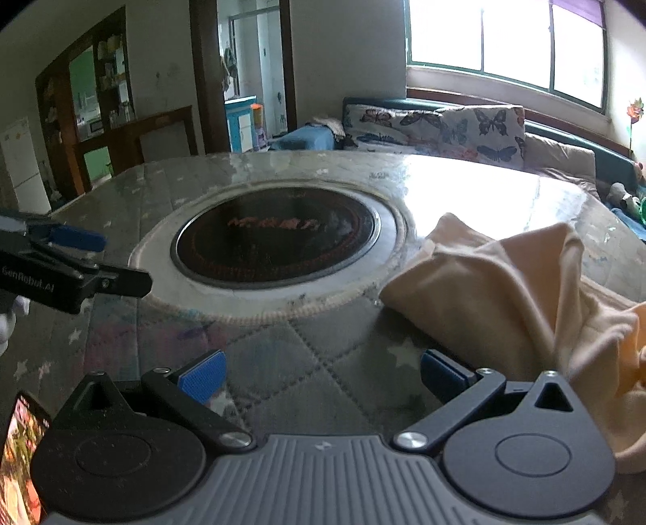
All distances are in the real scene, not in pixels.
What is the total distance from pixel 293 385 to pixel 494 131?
187.7cm

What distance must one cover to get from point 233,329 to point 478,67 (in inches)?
112.96

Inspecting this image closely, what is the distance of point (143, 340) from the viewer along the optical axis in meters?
0.19

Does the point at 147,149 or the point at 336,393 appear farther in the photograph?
the point at 147,149

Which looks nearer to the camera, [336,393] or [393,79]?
[336,393]

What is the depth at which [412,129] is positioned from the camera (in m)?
1.56

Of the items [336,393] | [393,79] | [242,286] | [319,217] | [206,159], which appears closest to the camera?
[336,393]

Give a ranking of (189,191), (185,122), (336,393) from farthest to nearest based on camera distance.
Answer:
(185,122) → (189,191) → (336,393)

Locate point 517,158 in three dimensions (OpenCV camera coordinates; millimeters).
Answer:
(1168, -742, 1429)

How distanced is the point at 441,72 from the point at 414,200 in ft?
7.82

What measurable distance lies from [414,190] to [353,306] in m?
0.26

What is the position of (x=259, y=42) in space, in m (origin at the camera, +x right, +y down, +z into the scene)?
(-0.884, -3.320, 3.129)

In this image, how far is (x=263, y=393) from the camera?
16.0 centimetres

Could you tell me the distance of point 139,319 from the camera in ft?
0.69

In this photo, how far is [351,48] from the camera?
1.55 metres

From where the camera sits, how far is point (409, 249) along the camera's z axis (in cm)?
27.4

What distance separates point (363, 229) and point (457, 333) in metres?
0.18

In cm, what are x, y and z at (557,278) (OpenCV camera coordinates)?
(15.2, -0.2, 15.2)

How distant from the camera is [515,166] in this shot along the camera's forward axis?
145.1cm

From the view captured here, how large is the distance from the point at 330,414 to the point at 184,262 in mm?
213

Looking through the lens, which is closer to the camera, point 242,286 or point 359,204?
point 242,286

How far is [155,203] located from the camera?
422 millimetres

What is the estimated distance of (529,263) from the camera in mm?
174
